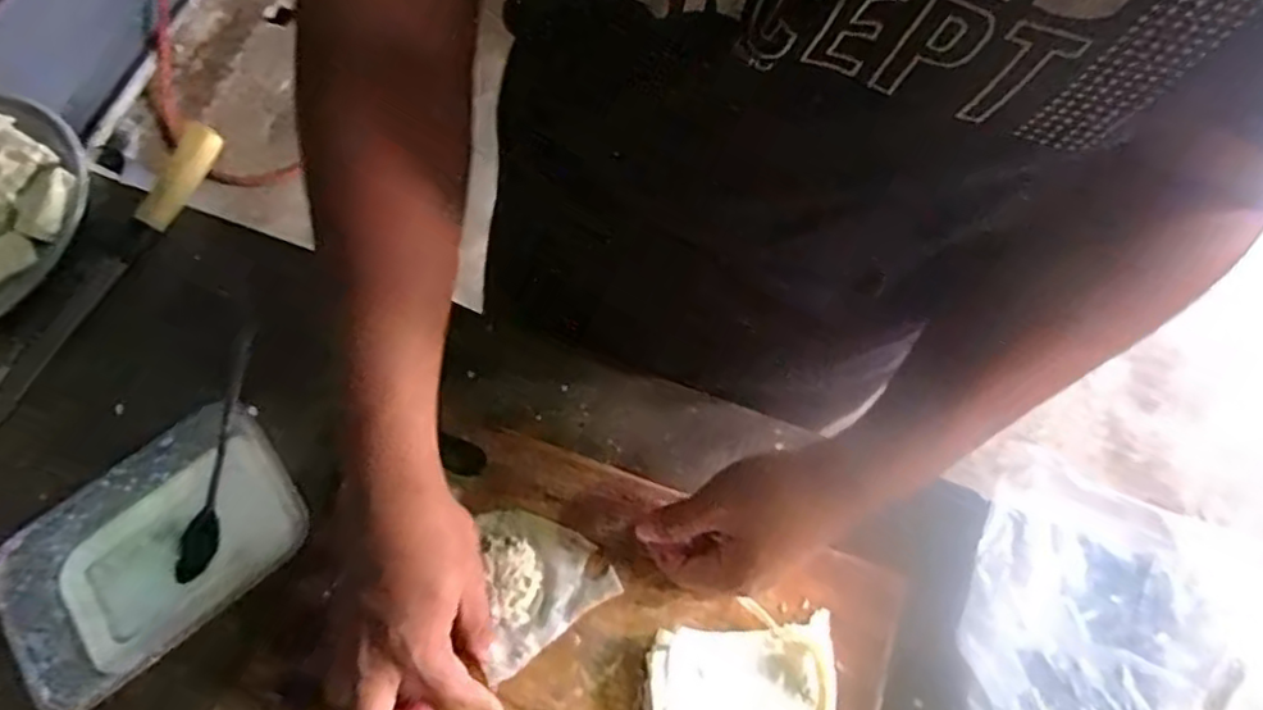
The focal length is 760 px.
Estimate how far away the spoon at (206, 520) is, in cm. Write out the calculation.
Edge pixels: (254, 332), (184, 585)
Actual size across the line of sight: about 17.4 cm
Size in pixels = sqrt((254 - 184)^2 + (585 - 332)^2) = 263 px
Distance from the camera = focal length * actual size / size in pixels = 760 * 17.4 / 263 = 50.3 cm
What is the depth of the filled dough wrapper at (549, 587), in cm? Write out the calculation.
Edge pixels: (498, 510), (498, 686)
Actual size across the line of sight: about 11.0 cm
Size in pixels = 686 - 510 = 176 px
Distance from the camera = focal length * actual size / size in pixels = 760 * 11.0 / 176 = 47.5 cm
